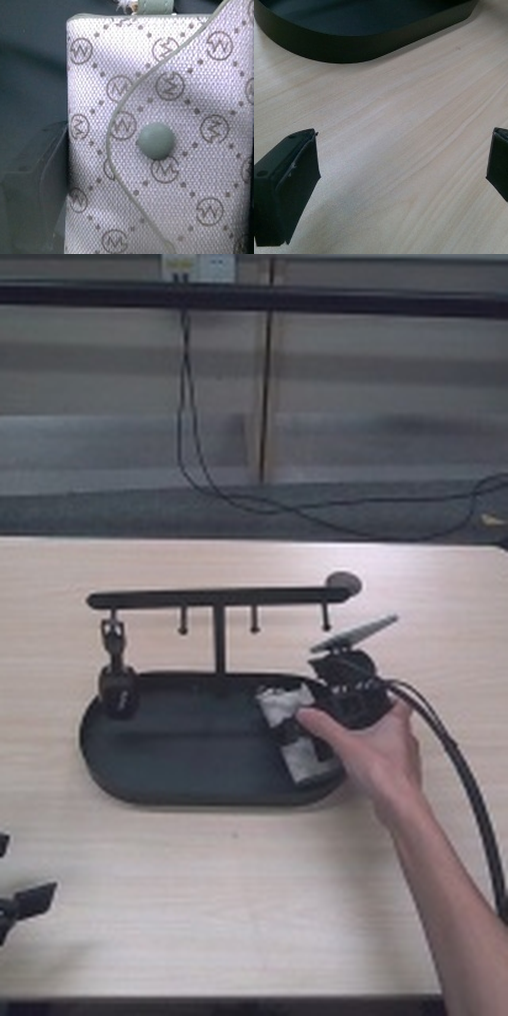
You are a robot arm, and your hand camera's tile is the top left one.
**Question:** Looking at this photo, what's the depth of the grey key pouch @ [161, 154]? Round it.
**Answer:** The depth is 3 inches.

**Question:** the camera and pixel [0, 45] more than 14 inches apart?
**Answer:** no

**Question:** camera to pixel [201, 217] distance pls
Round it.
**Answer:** It's about 3 inches away.

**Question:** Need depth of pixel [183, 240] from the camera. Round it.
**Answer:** Pixel [183, 240] sits about 3 inches away.

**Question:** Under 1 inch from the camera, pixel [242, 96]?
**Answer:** no

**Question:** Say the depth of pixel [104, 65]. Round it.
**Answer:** Close to 3 inches.

